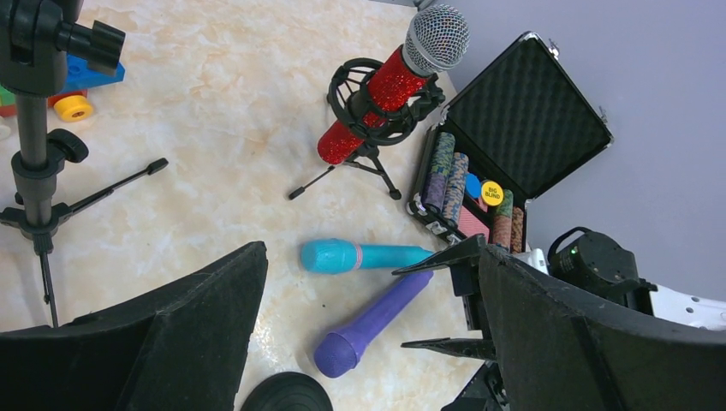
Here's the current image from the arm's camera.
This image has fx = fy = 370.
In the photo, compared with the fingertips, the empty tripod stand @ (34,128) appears higher.
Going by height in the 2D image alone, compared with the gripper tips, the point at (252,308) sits lower.
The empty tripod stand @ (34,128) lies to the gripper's left.
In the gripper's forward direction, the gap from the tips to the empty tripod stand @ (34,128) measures 5.3 cm.
